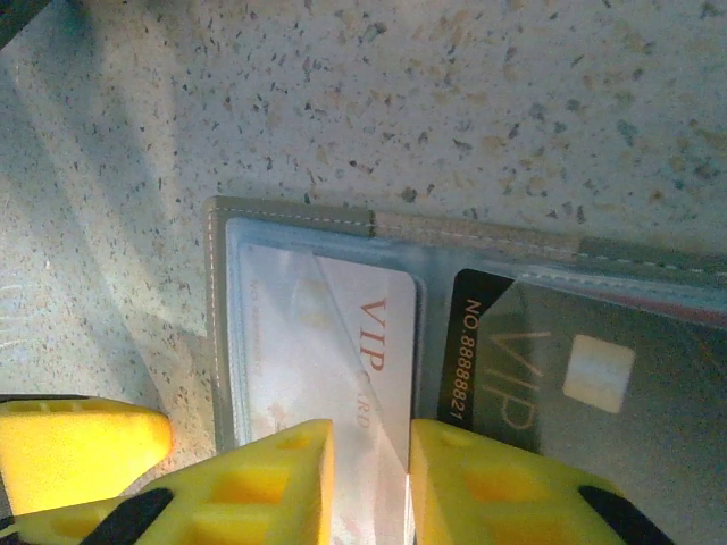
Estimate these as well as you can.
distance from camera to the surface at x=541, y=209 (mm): 81
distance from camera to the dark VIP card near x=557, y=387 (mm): 80
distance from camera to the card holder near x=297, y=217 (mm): 119
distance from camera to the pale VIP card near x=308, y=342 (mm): 118
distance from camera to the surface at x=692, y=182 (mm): 67
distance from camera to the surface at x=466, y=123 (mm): 87
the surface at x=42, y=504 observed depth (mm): 154
